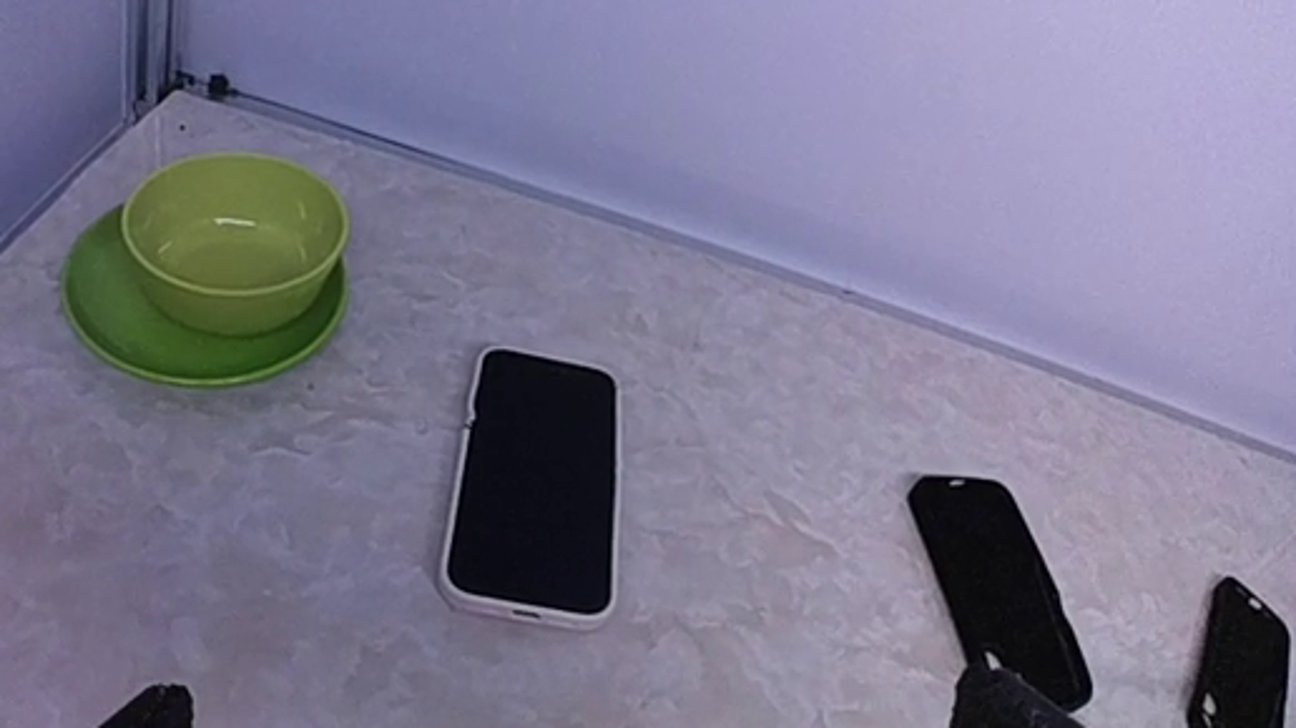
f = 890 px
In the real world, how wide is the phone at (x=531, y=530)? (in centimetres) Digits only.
7.3
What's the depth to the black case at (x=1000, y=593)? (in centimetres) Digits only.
42.0
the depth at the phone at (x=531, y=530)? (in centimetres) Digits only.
37.7
